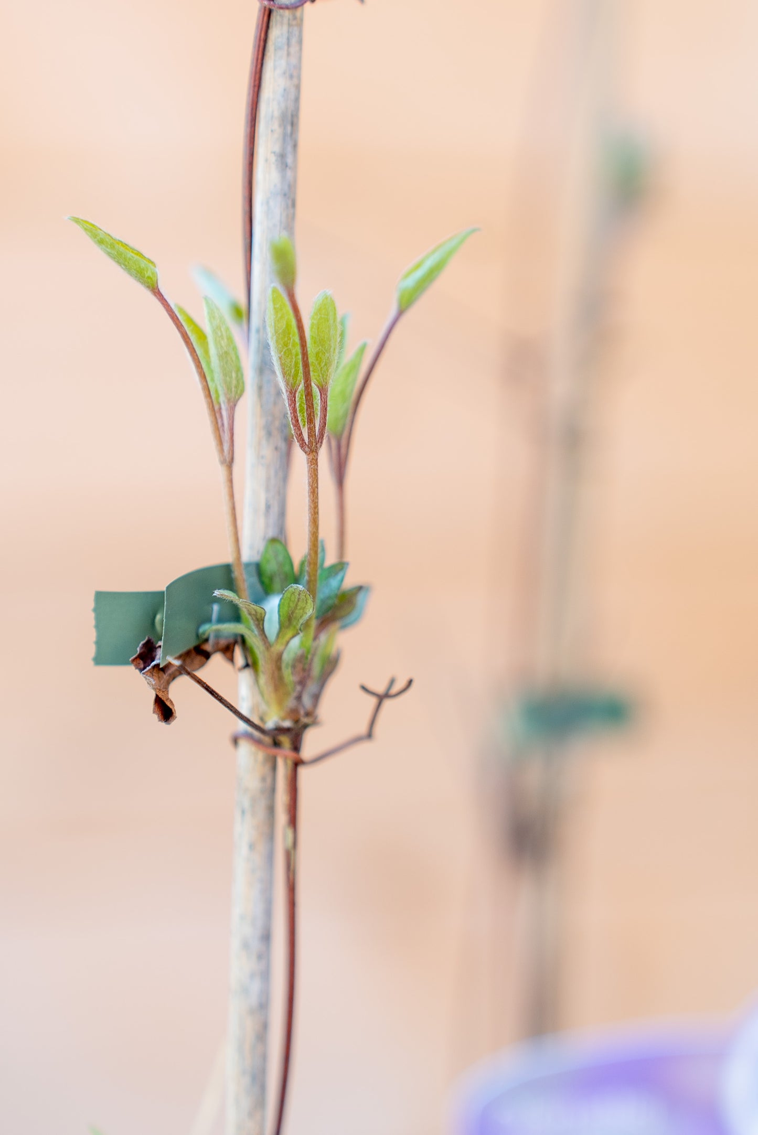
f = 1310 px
the green leaf located at (224, 354) physical width: 0.5cm.
depth to the clematis plant located at (275, 585): 23.9cm.
physical length of the green leaf located at (224, 354): 1.9cm.
